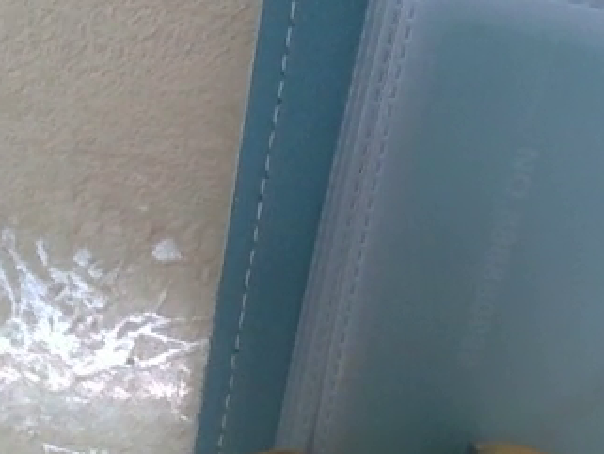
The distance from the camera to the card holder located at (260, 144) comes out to 9cm.
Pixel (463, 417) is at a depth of 9cm.
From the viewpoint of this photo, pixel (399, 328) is 9cm away.
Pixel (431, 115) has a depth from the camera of 8cm.
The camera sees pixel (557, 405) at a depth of 9cm.
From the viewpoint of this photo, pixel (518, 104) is 8cm away.
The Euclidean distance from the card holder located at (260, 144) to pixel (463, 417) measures 4cm.
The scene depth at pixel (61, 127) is 10cm.
